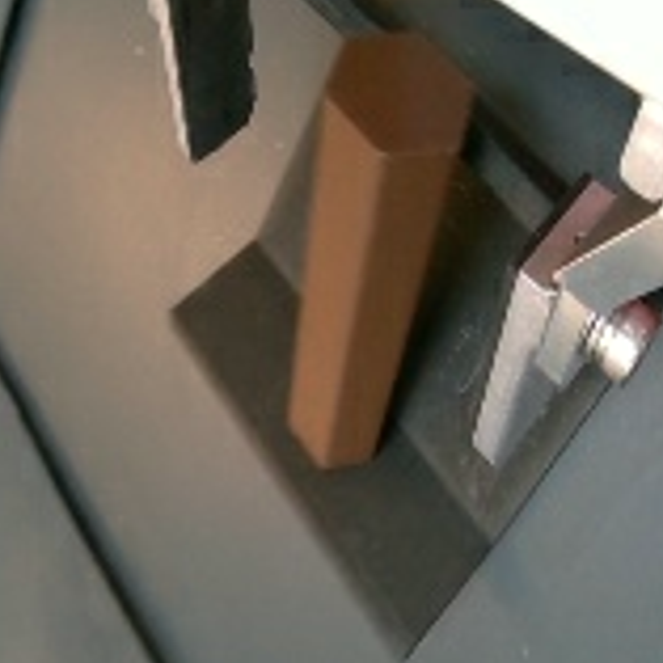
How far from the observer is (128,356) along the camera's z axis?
300mm

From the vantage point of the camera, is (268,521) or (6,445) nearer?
(268,521)

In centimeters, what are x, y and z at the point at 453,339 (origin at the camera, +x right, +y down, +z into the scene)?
(3.9, 0.2, 21.2)

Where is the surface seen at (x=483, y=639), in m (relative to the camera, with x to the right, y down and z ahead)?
(0.051, 0.078, 0.218)

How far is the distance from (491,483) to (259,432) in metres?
0.076

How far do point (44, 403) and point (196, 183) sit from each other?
134 millimetres

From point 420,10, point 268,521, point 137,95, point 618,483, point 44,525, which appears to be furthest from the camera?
point 44,525

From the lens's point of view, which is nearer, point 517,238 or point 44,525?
point 517,238

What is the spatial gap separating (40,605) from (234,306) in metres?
0.158

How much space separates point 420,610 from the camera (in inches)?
7.74

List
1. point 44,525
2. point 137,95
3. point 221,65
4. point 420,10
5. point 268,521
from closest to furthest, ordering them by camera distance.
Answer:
point 221,65, point 420,10, point 268,521, point 137,95, point 44,525

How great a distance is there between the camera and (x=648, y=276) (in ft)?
0.337

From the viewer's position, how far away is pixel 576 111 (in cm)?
19.6

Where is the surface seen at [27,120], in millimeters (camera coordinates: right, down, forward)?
(-152, -79, 329)

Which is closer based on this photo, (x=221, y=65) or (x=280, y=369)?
(x=221, y=65)

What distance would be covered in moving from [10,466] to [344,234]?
0.249 metres

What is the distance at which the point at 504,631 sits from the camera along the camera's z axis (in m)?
0.214

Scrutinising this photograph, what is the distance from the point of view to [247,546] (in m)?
0.270

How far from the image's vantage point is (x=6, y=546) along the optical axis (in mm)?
309

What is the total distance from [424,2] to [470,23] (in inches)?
0.68

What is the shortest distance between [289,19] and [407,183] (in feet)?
0.424

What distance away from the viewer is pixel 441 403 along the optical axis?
0.215m

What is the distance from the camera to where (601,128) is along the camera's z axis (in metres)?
0.193
